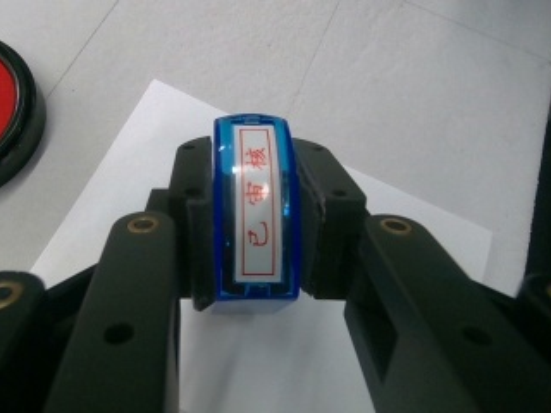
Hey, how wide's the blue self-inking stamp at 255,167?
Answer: I'd put it at 0.020 m.
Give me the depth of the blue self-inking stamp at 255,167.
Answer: 0.082 m from the camera.
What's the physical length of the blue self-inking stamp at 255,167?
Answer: 0.043 m end to end.
